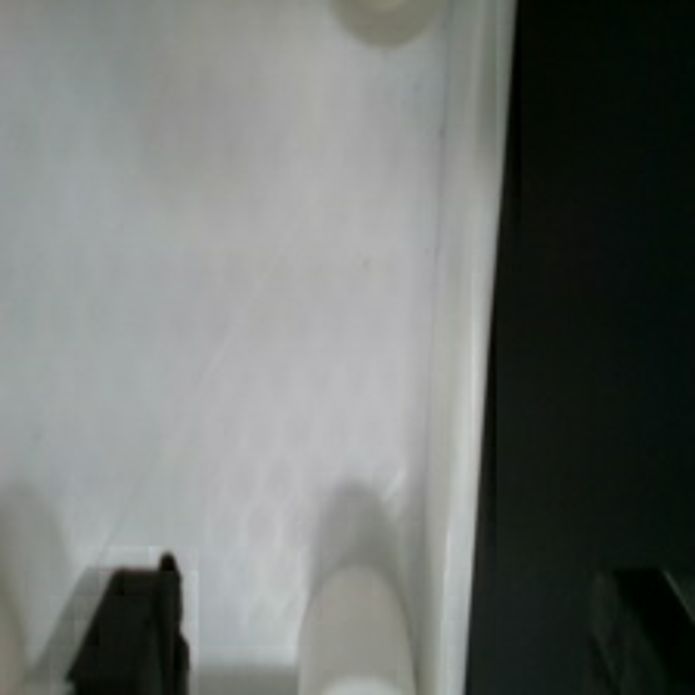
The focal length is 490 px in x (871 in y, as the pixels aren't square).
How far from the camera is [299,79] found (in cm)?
12.8

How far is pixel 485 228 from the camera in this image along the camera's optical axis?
13.7 cm

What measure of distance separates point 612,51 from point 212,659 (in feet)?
0.503

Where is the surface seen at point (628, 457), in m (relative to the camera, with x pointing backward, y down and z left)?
(-0.152, 0.020, -0.085)

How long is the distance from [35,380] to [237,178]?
6.6cm

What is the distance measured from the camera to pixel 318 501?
0.151 m

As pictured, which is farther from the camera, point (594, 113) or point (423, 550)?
point (423, 550)

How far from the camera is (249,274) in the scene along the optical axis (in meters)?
0.137

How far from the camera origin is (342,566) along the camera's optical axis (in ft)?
0.509

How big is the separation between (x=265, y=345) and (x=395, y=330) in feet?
0.124

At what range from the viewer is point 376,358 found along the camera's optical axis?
0.469 ft

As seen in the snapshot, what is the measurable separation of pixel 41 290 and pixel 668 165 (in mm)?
174

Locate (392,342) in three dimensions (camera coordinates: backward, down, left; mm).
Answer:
(-142, 0, -12)

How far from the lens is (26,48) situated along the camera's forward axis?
0.408 feet

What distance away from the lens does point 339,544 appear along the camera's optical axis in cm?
15.4

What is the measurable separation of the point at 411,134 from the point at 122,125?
0.249ft

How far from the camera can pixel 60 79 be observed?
126 mm

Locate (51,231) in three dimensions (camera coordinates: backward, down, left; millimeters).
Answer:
(-132, -17, 81)

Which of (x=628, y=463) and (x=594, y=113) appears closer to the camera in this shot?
(x=594, y=113)

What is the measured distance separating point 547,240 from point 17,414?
0.501ft

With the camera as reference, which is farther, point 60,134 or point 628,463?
point 628,463
